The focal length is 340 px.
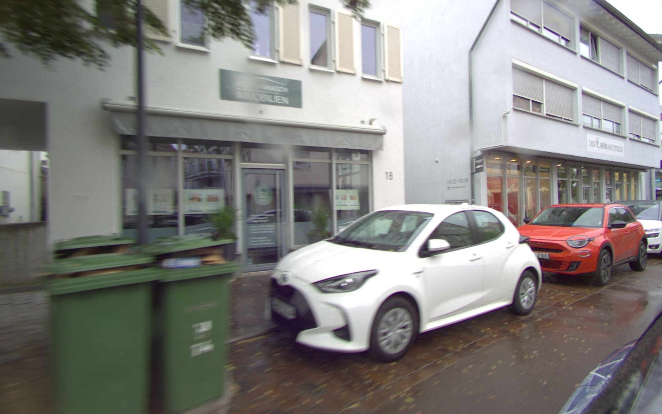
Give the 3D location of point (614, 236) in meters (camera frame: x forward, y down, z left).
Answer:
(6.67, 0.62, -5.61)

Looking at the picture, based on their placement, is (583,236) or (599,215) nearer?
(583,236)

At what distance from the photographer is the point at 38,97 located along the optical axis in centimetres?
570

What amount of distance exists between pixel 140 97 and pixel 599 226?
26.6ft

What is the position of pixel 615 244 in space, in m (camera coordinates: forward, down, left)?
(6.52, 0.76, -5.50)

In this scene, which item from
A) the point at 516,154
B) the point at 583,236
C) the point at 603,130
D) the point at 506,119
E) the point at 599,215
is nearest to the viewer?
the point at 583,236

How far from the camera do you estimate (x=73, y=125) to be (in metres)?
5.91

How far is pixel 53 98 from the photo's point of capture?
580 cm

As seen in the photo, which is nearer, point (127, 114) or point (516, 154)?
point (127, 114)

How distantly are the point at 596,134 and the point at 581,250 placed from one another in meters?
10.6

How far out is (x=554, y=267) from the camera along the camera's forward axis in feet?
21.4

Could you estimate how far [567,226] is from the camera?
6.90m

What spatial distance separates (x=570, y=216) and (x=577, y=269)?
2.63m

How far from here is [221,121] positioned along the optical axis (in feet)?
22.2

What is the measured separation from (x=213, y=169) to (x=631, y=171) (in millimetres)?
22479

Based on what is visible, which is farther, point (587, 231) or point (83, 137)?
point (587, 231)

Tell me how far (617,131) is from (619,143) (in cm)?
50

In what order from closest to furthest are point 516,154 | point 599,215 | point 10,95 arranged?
point 10,95 < point 599,215 < point 516,154

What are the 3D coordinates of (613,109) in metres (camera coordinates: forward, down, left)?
(15.30, -4.00, -12.83)

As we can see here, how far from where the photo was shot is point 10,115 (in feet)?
21.1

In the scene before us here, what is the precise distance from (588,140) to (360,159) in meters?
10.8

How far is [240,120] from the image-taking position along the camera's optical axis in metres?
6.92

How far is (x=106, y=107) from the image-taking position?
5.88 metres
